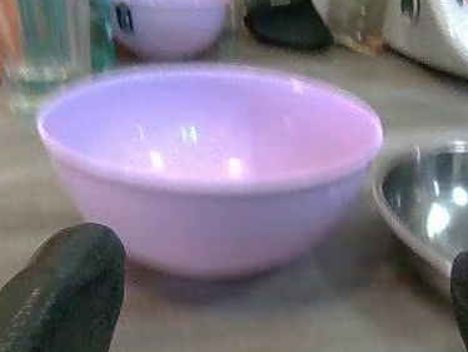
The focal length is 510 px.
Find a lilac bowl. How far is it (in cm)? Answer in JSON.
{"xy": [209, 159], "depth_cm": 26.6}
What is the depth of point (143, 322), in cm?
19.0
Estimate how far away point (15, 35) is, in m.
0.34
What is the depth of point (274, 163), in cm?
25.6
